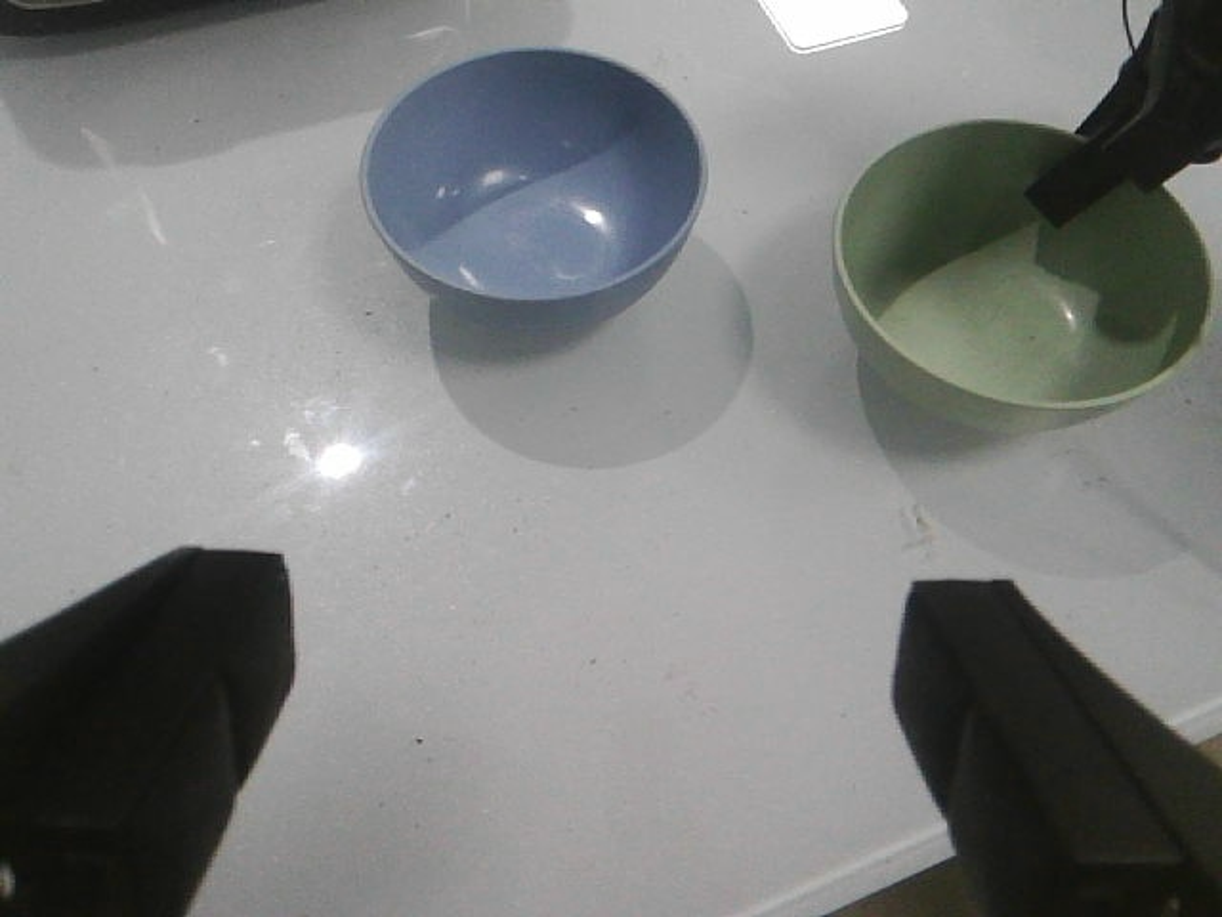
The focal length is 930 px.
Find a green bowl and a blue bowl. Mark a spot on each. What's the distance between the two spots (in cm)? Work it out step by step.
Green bowl: at (1007, 323), depth ~ 39.5 cm
Blue bowl: at (531, 180), depth ~ 42.9 cm
Gap in the image plane ~ 21.4 cm
Depth gap = 42.9 - 39.5 = 3.4 cm
Distance = sqrt(gap in the image plane**2 + depth gap**2) = sqrt(21.4**2 + 3.4**2) = 21.7 cm
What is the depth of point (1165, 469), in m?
0.366
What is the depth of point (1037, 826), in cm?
7.4
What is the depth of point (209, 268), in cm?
41.1
